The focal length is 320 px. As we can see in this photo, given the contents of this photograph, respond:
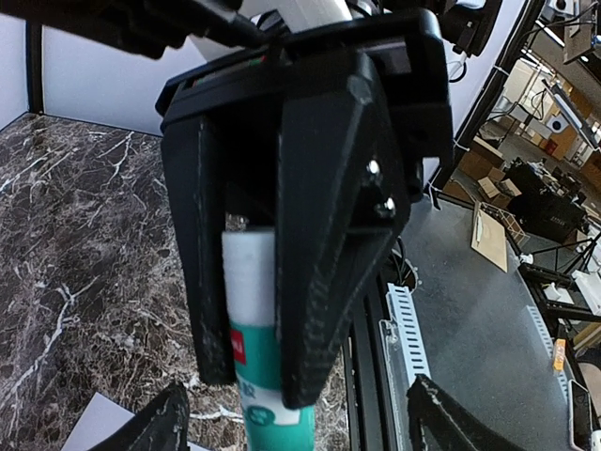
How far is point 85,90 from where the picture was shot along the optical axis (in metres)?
0.590

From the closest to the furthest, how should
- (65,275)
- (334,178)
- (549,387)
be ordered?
(334,178) < (65,275) < (549,387)

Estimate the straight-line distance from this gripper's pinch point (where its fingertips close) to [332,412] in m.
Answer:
0.263

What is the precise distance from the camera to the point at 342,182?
0.068 meters

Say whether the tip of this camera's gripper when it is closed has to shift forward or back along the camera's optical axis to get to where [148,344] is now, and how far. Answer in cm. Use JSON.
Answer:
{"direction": "forward", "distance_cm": 21.1}

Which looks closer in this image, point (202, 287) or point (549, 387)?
point (202, 287)

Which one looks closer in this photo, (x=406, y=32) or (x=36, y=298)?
(x=406, y=32)

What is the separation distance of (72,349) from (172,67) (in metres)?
0.546

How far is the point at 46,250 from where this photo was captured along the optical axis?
1.091 feet

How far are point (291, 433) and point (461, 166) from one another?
3697 millimetres

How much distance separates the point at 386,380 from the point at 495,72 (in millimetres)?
628

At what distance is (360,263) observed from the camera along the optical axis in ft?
0.324

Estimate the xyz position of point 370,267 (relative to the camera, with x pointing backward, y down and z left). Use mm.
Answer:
(-98, 13, -24)

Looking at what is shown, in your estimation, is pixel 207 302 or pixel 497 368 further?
pixel 497 368

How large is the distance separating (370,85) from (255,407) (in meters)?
0.087

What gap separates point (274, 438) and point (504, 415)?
0.464m

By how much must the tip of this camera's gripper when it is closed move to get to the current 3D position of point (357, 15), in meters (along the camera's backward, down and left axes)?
(-0.009, -0.133, -0.022)

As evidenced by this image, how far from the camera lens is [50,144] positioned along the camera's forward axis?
18.83 inches

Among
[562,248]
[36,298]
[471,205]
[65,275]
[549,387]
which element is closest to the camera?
[36,298]

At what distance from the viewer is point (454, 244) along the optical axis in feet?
2.049

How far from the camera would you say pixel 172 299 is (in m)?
0.353

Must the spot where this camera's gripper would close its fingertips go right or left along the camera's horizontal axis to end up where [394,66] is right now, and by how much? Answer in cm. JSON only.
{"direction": "right", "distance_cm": 2.5}

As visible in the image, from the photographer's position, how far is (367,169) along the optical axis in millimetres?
79

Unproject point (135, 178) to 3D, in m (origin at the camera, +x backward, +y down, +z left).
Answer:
(-0.485, -0.080, 0.258)

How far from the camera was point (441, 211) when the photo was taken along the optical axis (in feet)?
2.337

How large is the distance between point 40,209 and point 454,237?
2.534 ft

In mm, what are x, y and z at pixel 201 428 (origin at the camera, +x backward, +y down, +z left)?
(-257, 191, 87)
